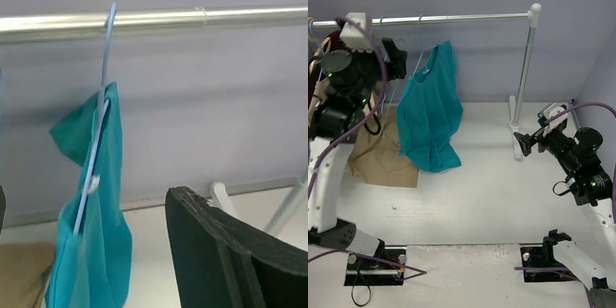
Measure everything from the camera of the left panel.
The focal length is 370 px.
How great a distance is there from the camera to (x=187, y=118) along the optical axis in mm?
719

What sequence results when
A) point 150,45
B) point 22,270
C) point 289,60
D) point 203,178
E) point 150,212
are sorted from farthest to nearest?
point 203,178 → point 150,212 → point 289,60 → point 22,270 → point 150,45

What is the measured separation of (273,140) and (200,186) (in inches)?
7.61

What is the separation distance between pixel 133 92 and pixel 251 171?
1.398ft

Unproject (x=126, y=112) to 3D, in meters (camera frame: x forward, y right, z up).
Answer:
(0.653, -0.049, 0.073)

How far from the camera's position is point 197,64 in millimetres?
630

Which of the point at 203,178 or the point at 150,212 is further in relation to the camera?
the point at 203,178

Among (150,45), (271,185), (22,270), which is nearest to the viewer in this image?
(150,45)

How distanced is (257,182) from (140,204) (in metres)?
0.313

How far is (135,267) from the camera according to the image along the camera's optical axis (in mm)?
719

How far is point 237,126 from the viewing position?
0.786 meters

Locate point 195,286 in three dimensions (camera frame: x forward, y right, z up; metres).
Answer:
(0.112, 0.012, -0.039)

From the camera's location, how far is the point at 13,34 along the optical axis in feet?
0.809

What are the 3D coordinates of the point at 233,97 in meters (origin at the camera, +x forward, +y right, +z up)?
(0.718, 0.145, 0.106)

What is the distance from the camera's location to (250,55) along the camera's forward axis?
2.151ft

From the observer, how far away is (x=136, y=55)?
22.61 inches

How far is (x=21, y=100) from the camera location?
0.558 metres

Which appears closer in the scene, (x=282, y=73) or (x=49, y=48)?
(x=49, y=48)

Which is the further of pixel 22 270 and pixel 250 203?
pixel 250 203

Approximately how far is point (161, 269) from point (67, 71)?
1.380ft

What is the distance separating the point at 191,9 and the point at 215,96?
0.401 meters

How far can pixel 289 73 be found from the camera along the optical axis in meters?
0.721

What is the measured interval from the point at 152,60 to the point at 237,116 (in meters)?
0.249
